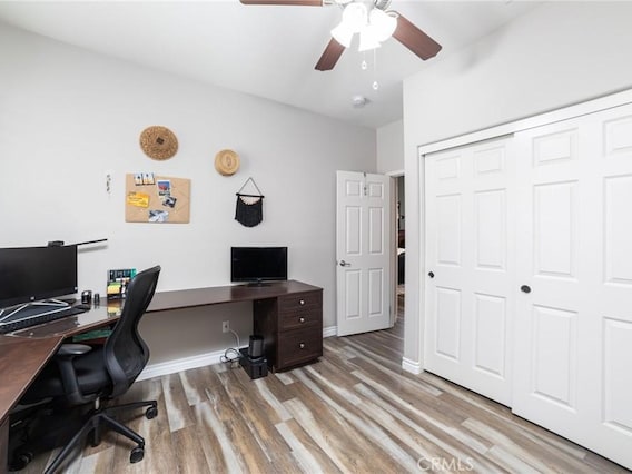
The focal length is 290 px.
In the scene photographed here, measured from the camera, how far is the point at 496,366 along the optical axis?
7.16 ft

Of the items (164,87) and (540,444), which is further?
(164,87)

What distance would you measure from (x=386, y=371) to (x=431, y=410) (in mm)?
645

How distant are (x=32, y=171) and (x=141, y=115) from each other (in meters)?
0.92

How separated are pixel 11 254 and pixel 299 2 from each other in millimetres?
2337

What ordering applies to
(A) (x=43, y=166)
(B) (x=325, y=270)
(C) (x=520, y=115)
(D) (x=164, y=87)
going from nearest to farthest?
(C) (x=520, y=115), (A) (x=43, y=166), (D) (x=164, y=87), (B) (x=325, y=270)

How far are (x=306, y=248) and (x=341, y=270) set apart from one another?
52 cm

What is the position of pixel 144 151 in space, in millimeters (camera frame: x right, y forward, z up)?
(-1525, 2696, 759)

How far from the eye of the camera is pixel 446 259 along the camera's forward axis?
2524 millimetres

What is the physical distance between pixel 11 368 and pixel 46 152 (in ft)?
6.03

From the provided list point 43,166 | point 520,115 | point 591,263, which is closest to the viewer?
point 591,263

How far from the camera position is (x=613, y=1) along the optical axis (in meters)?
1.59

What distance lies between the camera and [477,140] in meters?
2.26

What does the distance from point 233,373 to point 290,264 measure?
4.20ft

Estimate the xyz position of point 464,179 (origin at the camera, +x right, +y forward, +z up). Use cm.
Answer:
(124, 238, 48)

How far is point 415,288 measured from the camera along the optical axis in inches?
106

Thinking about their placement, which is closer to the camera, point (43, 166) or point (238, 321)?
point (43, 166)

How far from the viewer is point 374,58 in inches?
96.9

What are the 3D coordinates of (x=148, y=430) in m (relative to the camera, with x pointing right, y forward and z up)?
(-1.10, 1.99, -1.27)

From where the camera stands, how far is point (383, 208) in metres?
3.92

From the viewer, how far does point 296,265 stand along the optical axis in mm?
3532

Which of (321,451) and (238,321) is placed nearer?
(321,451)

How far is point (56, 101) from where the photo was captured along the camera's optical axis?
240 centimetres
